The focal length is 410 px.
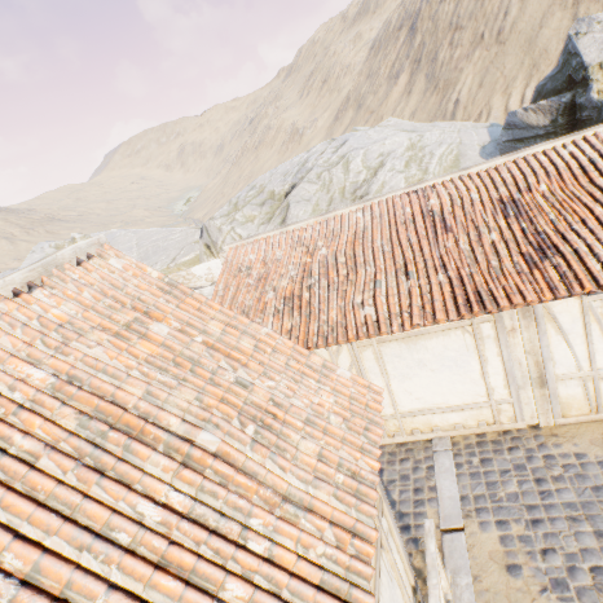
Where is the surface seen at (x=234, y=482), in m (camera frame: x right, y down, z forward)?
(-0.56, 1.51, 3.51)

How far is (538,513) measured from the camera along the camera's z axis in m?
6.46

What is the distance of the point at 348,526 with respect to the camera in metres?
3.68

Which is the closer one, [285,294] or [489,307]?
[489,307]

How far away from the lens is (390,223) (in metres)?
8.96

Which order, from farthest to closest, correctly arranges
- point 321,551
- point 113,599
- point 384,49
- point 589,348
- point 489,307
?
1. point 384,49
2. point 589,348
3. point 489,307
4. point 321,551
5. point 113,599

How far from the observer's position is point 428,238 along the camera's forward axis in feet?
26.4

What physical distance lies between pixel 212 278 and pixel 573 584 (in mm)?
16625

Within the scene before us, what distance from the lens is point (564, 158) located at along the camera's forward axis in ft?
26.7

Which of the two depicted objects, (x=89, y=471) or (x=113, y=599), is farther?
(x=89, y=471)

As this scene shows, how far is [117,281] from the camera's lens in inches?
196

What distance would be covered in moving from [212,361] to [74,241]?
32.5m

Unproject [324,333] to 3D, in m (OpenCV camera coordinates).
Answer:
(0.40, 0.55, 7.38)

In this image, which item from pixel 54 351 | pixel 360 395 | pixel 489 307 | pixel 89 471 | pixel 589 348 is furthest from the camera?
pixel 589 348

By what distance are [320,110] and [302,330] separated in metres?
79.5

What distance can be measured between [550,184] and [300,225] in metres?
5.42

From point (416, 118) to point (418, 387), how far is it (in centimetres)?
4241

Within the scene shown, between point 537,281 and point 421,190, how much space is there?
388cm

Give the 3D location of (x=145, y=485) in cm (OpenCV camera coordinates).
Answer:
(-119, 140, 318)

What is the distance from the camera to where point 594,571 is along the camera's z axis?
552 cm

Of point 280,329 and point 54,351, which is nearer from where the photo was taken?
point 54,351

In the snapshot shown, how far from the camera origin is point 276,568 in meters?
3.04

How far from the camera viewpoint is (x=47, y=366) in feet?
12.0
